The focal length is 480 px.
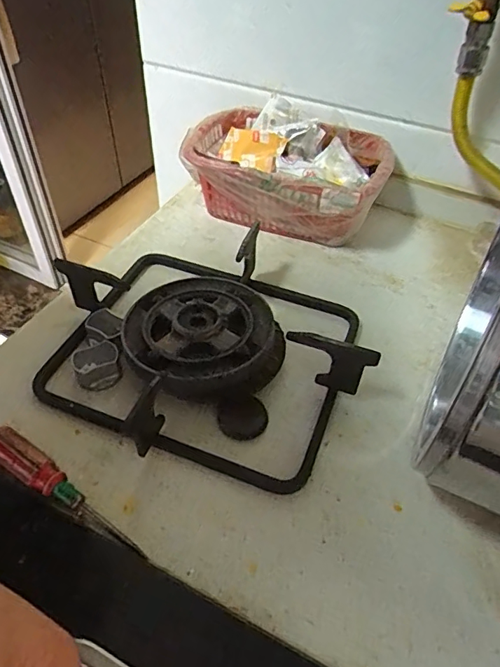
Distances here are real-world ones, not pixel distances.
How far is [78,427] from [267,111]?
0.417 metres

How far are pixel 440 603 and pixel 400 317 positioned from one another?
9.66 inches

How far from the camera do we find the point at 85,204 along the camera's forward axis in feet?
6.928

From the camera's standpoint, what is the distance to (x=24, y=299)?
1.564 meters

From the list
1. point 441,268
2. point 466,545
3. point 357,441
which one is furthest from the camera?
point 441,268

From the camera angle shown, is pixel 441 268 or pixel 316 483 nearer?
pixel 316 483

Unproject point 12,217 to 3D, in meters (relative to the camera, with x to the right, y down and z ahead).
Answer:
(-0.819, -0.400, 1.675)

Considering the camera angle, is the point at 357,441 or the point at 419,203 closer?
the point at 357,441

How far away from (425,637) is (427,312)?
28.0 centimetres

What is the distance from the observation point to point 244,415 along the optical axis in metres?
0.373

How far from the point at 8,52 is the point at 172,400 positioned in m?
1.181

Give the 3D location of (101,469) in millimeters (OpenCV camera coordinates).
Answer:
(-109, 99, 356)

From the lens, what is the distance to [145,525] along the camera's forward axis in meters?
0.326

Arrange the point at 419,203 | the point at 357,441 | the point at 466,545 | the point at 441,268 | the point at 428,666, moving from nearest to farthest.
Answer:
the point at 428,666 → the point at 466,545 → the point at 357,441 → the point at 441,268 → the point at 419,203

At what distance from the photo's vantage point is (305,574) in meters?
0.309

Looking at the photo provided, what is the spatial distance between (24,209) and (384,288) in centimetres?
123.3

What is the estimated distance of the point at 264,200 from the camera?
0.507m

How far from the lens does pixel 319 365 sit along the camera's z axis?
40.8 centimetres

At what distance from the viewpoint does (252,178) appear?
1.586ft

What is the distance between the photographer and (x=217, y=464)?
357mm

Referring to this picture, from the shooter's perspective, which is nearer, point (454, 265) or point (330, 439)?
point (330, 439)

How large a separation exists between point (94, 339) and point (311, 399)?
0.195m

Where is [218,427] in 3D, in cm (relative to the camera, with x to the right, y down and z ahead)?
(-2.4, 7.2, 37.4)
